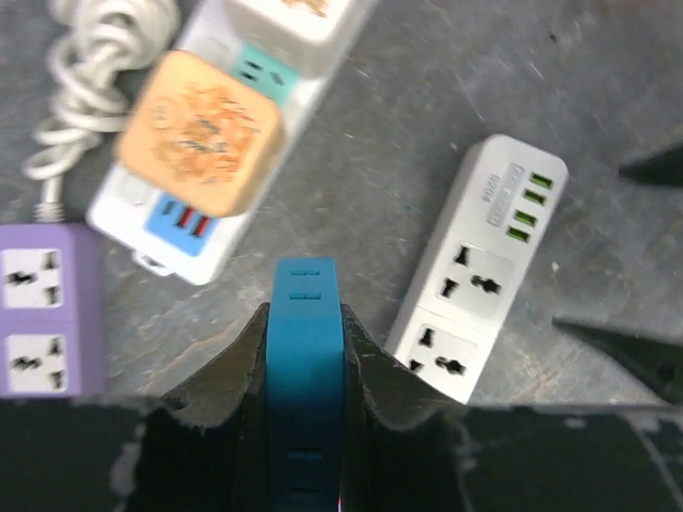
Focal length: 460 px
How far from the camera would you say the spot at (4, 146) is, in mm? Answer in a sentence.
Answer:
From the lens, the spot at (4, 146) is about 273 mm away.
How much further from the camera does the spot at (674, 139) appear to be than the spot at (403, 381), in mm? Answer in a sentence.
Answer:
Seen from the camera, the spot at (674, 139) lies further off than the spot at (403, 381) by about 201 mm.
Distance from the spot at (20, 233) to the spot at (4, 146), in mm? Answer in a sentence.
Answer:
The direct distance between the spot at (4, 146) and the spot at (20, 233) works out to 67 mm.
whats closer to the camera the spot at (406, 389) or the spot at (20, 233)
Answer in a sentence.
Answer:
In the depth comparison of the spot at (406, 389) and the spot at (20, 233), the closer one is the spot at (406, 389).
